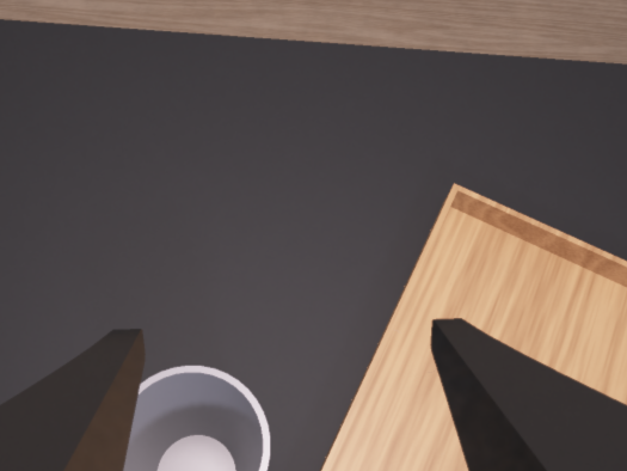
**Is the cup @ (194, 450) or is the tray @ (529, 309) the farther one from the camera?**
The tray is further.

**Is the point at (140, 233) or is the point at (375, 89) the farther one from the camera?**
The point at (375, 89) is further.

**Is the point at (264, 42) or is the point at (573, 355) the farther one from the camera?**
The point at (264, 42) is further.

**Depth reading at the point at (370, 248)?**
Maybe 44.8 centimeters.

